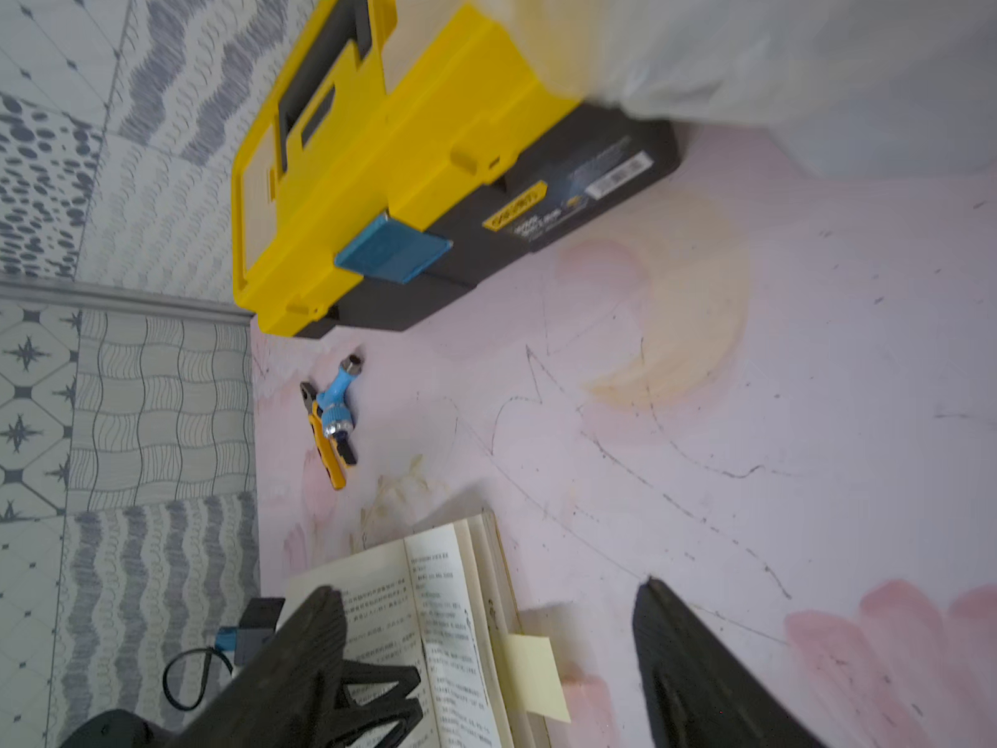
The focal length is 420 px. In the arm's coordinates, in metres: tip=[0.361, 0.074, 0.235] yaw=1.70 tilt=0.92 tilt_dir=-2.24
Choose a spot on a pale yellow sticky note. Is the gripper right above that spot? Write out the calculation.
Pale yellow sticky note: at (529, 663)
Where the gripper would land: (730, 500)
Offset right in the picture ~ -0.144 m
Offset up in the picture ~ -0.129 m
Picture right, in the arm's axes = (cos(yaw), sin(yaw)) = (cos(1.70), sin(1.70)) = (-0.129, 0.992)
Picture up, in the arm's axes = (-sin(yaw), cos(yaw)) = (-0.992, -0.129)
Move = offset right * picture right + offset up * picture up = -0.144 * (-0.129, 0.992) + (-0.129) * (-0.992, -0.129) = (0.147, -0.126) m
New position = tip + move = (0.361, 0.074) + (0.147, -0.126) = (0.508, -0.052) m
Distance to move = sqrt(0.147**2 + (-0.126)**2) = 0.194 m
Lined up (within 0.02 m)? 0.194 >= 0.02, so no
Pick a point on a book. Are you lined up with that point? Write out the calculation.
Book: at (425, 588)
Where the gripper would land: (730, 500)
Offset right in the picture ~ -0.280 m
Offset up in the picture ~ -0.110 m
Picture right, in the arm's axes = (cos(yaw), sin(yaw)) = (cos(1.70), sin(1.70)) = (-0.129, 0.992)
Picture up, in the arm's axes = (-sin(yaw), cos(yaw)) = (-0.992, -0.129)
Move = offset right * picture right + offset up * picture up = -0.280 * (-0.129, 0.992) + (-0.110) * (-0.992, -0.129) = (0.145, -0.264) m
New position = tip + move = (0.361, 0.074) + (0.145, -0.264) = (0.506, -0.190) m
Distance to move = sqrt(0.145**2 + (-0.264)**2) = 0.301 m
Lined up (within 0.02 m)? 0.301 >= 0.02, so no
